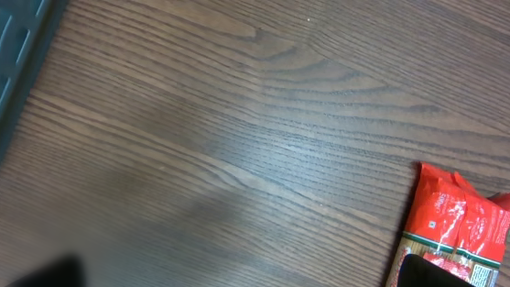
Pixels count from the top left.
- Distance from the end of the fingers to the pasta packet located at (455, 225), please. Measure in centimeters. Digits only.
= 24.2
